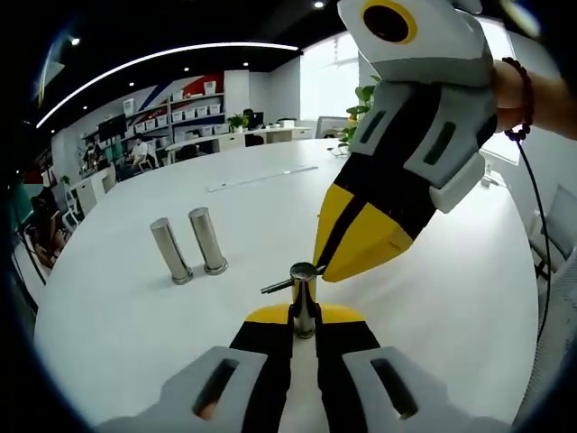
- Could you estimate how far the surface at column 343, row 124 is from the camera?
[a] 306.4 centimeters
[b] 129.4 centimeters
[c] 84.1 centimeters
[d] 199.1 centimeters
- d
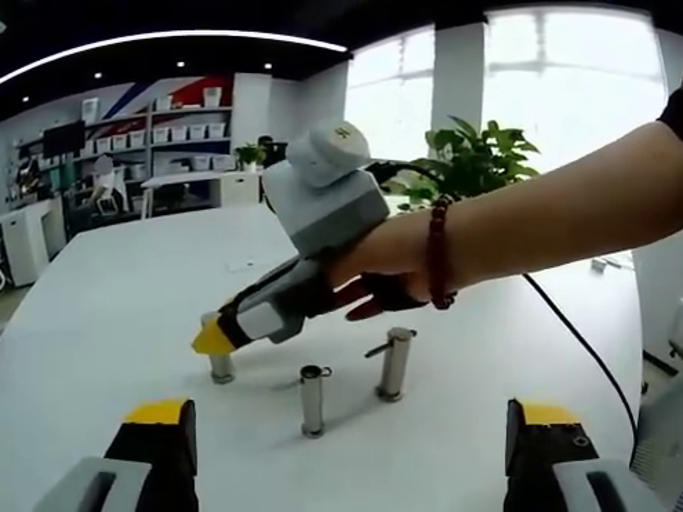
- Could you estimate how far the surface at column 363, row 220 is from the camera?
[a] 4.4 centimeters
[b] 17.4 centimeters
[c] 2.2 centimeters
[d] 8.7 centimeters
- b
